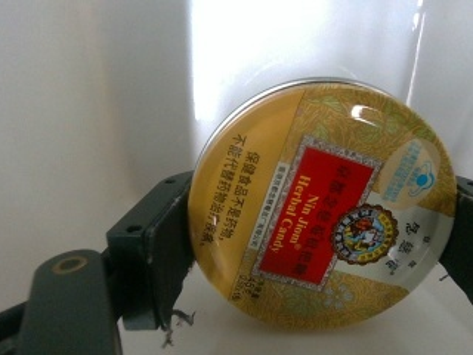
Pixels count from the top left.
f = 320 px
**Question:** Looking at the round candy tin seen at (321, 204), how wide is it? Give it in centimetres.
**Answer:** Best guess: 6.8cm.

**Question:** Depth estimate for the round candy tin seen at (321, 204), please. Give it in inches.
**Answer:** Estimated at 3.2in.

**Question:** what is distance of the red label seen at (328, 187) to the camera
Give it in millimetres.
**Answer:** 79mm from the camera.

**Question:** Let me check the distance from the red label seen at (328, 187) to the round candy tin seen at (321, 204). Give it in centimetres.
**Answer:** Straight line: 0.5cm.

